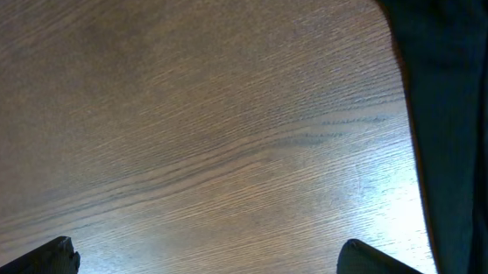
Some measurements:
Tell me the up/down offset of the black garment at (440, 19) relative to the end effector's line of sight in the wrist image. A rough figure will do. Answer in a sentence.
Go 3 inches up.
What's the remaining forward stroke to the black garment? A rough figure will do. Tell me briefly.
Approx. 6 inches.
Estimate the left/right move needed to align the gripper with the black garment. A rough figure will do. Tell me briefly.
For the black garment: 6 inches to the right.
